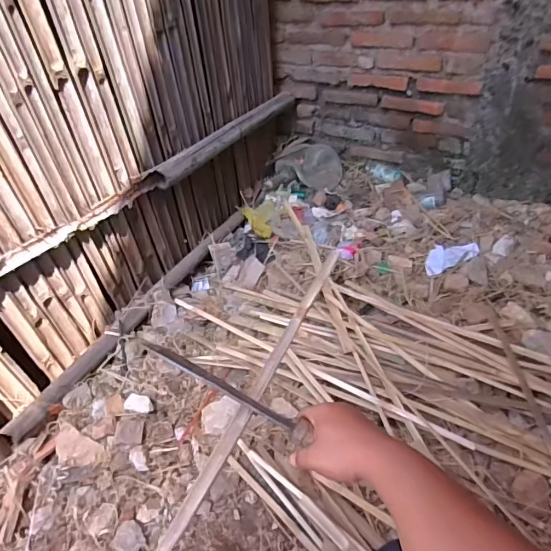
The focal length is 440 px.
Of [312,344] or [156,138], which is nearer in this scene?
[312,344]

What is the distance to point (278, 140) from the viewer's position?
176.2cm

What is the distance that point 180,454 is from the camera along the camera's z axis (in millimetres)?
929

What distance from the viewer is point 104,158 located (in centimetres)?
104.2

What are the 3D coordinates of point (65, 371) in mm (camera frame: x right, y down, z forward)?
(-491, 225, 1033)

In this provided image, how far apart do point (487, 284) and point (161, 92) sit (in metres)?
1.012

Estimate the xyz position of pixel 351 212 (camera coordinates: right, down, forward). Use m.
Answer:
(0.262, -0.219, 1.523)

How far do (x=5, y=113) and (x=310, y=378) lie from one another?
81.5cm

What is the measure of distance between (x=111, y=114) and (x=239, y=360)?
0.657 metres

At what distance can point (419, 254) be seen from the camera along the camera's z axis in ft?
4.392

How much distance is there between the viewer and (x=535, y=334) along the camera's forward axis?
1024 millimetres

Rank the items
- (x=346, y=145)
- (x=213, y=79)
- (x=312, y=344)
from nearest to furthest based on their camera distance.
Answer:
(x=312, y=344)
(x=213, y=79)
(x=346, y=145)

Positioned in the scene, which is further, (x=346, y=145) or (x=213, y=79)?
(x=346, y=145)

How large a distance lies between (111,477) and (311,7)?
153.2cm

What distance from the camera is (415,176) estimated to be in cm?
161.6

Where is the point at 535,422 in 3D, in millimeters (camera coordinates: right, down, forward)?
(516, 290, 873)

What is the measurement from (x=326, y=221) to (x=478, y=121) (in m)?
0.585

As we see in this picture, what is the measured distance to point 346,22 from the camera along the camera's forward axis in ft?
4.848

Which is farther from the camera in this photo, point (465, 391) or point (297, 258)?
point (297, 258)

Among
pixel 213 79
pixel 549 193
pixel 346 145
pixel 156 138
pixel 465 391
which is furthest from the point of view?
pixel 346 145

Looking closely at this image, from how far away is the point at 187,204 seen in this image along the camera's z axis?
1340 millimetres

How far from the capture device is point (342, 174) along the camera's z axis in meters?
1.672

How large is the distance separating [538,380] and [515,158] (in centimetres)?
80.9
